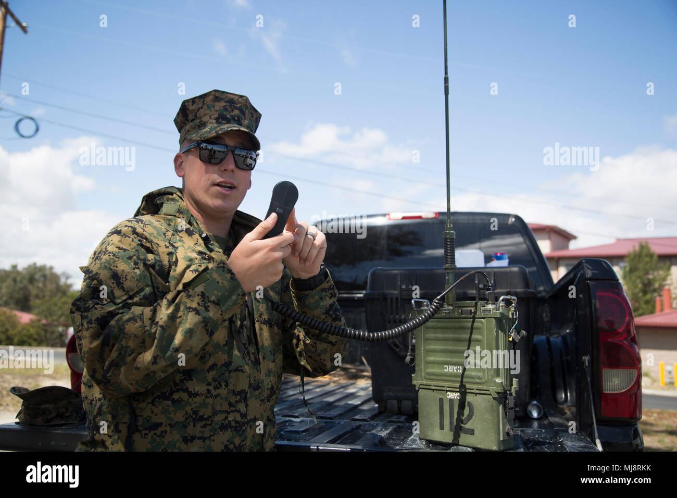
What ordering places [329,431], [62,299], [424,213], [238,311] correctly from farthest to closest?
[62,299] → [424,213] → [329,431] → [238,311]

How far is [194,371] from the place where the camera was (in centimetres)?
177

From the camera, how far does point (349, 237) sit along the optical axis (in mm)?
4730

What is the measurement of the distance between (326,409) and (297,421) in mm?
331

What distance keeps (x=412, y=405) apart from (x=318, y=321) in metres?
1.00

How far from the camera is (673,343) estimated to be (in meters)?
24.5

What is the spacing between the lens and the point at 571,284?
2.61m

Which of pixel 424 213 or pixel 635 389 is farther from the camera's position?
pixel 424 213

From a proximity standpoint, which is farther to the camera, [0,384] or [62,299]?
[62,299]

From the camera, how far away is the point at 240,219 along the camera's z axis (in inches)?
87.4

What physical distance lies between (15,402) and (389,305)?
1432 centimetres

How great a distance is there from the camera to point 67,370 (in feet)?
65.7

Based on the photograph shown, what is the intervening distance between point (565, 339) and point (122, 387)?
2.29 meters

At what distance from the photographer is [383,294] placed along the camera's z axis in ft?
9.19

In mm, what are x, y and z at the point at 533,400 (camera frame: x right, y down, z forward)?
(1065, 829, 2732)

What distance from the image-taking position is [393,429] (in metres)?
2.47

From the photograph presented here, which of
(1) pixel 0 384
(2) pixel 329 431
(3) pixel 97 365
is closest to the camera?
(3) pixel 97 365

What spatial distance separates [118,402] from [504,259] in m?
2.81

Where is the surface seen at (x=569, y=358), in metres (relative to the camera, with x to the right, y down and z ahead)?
(1.25, 0.59, 2.69)

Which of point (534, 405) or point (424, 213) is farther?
point (424, 213)

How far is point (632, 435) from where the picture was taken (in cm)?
225

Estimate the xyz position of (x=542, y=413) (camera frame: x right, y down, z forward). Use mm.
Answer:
(1085, 872, 2656)

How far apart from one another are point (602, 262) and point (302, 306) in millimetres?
1462
